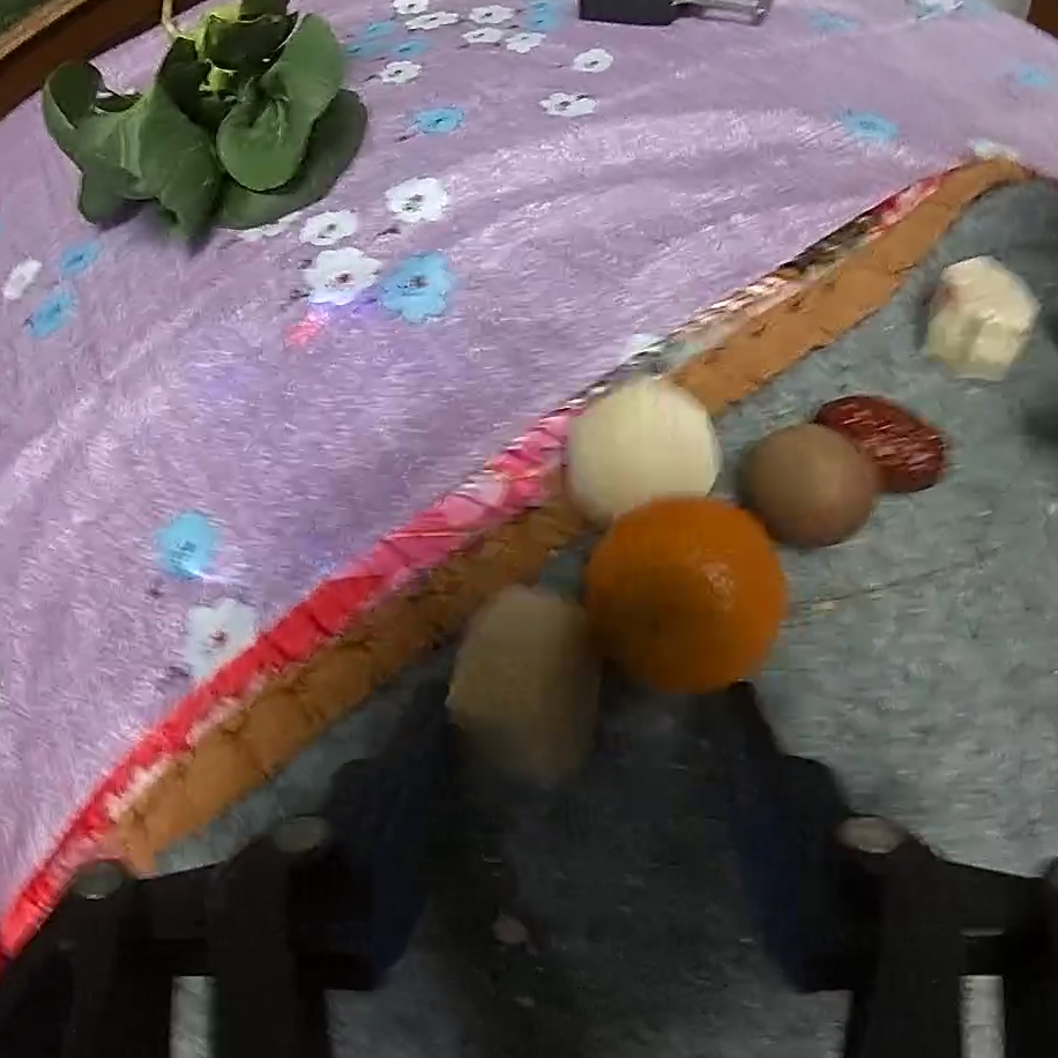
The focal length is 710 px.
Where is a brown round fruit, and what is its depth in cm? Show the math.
Location: (810, 481)
Edges: (769, 436), (850, 534)
Size in the image = sqrt((850 - 769)**2 + (534 - 436)**2) = 127 px
True size ~ 2.4 cm
Distance from the camera = focal length * true size / size in the image = 710 * 2.4 / 127 = 13.4 cm
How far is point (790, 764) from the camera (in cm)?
9.4
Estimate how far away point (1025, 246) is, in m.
0.174
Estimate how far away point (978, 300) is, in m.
0.146
